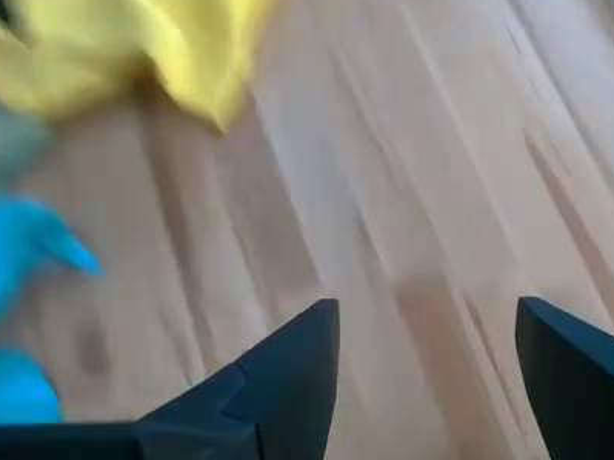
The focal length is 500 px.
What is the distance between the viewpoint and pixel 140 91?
0.402 meters

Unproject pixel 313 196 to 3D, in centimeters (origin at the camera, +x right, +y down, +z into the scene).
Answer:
(0.6, -2.4, 36.3)

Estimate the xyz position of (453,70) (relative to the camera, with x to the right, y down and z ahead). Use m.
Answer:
(0.116, -0.127, 0.383)

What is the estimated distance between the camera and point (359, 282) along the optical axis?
13.42 inches

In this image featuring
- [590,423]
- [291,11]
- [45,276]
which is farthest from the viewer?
[291,11]

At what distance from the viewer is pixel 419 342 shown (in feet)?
1.066

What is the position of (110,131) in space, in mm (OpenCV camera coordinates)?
(-143, -73, 394)

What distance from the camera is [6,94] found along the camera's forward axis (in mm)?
384

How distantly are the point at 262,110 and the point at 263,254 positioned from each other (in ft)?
0.372

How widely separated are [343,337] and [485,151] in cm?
17.3

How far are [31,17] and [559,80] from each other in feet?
1.279

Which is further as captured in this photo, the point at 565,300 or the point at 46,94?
the point at 46,94

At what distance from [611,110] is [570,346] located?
364mm

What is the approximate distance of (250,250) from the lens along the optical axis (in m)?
0.356

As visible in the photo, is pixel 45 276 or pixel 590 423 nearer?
pixel 590 423

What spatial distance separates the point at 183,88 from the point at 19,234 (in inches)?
5.67

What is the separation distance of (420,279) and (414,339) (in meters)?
0.041

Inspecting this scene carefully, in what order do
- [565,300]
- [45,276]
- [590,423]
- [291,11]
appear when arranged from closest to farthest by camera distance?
[590,423]
[565,300]
[45,276]
[291,11]

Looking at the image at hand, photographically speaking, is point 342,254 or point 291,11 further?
point 291,11

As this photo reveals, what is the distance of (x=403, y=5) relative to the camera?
15.94 inches

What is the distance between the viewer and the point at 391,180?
0.360m

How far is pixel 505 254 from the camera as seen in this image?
0.335 meters

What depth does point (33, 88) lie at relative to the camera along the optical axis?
38.4cm
